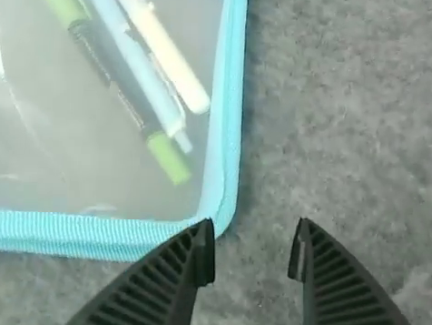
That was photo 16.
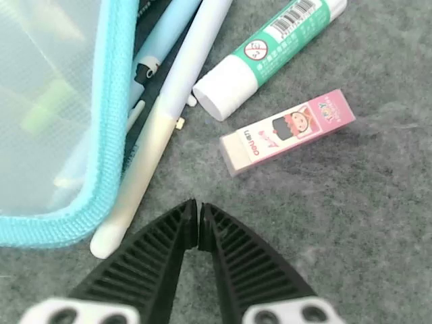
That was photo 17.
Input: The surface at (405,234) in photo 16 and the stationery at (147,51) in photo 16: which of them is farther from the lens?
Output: The stationery at (147,51) in photo 16 is further away.
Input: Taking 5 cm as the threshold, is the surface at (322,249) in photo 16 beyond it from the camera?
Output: yes
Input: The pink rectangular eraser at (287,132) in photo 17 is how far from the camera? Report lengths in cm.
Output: The pink rectangular eraser at (287,132) in photo 17 sits about 12.7 cm away.
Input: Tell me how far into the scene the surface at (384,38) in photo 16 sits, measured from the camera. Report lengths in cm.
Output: About 23.1 cm from the camera.
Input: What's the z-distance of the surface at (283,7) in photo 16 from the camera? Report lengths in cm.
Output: Looks like 23.7 cm.
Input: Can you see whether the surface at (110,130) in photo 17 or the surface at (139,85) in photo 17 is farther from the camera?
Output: The surface at (139,85) in photo 17 is further.
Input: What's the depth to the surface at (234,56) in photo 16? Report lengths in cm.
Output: About 20.9 cm.
